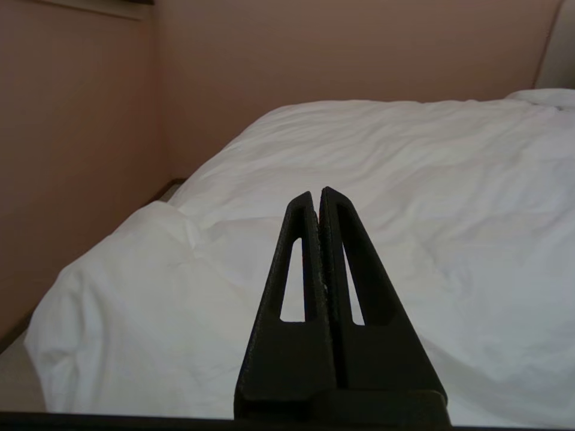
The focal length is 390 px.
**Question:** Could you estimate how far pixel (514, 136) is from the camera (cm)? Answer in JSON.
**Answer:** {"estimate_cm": 106}

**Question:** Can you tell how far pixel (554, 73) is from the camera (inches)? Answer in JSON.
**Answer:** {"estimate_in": 91}

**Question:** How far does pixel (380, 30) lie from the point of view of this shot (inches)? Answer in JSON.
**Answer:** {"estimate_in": 90}

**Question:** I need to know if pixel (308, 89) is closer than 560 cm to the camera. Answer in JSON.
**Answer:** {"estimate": true}

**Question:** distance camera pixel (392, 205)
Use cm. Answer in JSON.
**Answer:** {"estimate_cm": 68}

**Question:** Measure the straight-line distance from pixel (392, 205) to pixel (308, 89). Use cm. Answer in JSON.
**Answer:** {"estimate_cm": 193}

